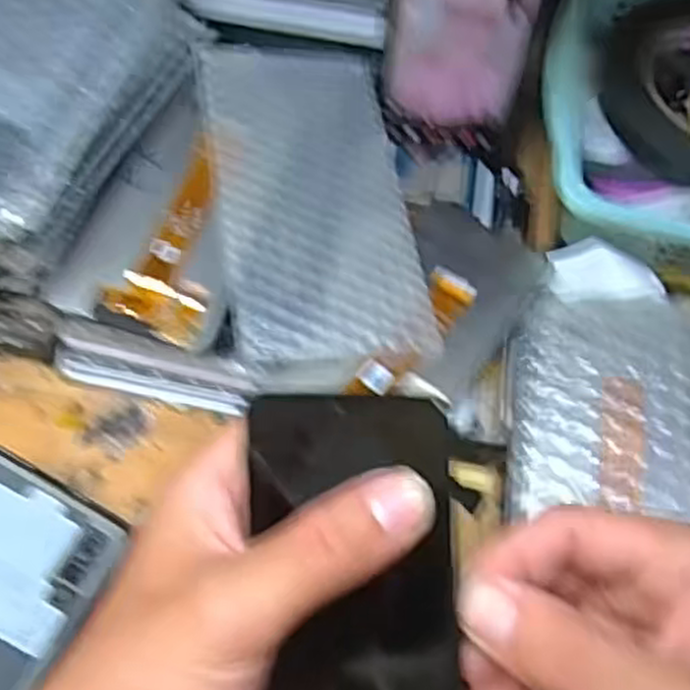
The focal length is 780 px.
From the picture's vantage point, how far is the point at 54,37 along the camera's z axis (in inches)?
12.61

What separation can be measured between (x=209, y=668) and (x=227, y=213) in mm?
203

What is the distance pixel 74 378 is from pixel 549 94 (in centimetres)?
27.2

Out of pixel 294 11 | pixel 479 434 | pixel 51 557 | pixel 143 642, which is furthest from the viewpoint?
pixel 294 11

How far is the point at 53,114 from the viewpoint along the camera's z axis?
0.994 feet

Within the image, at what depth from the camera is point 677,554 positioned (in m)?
0.224

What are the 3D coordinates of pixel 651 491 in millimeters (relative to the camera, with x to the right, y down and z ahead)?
(128, 62, 326)

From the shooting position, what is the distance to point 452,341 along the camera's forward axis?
34.9 centimetres

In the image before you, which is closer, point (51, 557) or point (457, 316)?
point (51, 557)

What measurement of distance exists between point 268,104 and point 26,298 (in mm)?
145

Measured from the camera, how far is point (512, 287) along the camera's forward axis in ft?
1.195

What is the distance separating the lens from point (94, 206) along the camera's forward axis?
1.109ft

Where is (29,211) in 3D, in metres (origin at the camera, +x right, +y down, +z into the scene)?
(-0.113, -0.048, 0.278)

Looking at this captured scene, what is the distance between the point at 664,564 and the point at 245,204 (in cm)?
22.2

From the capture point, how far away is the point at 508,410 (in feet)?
1.130

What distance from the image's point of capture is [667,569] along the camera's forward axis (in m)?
0.223

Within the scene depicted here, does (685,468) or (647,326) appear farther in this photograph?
(647,326)

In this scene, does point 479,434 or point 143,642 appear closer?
point 143,642

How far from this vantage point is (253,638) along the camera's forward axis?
200 mm

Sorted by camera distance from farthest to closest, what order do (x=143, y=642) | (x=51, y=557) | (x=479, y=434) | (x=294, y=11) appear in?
1. (x=294, y=11)
2. (x=479, y=434)
3. (x=51, y=557)
4. (x=143, y=642)

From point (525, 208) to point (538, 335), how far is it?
3.70 inches

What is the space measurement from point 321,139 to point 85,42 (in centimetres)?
11.3

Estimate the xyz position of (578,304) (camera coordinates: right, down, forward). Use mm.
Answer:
(112, -20, 372)
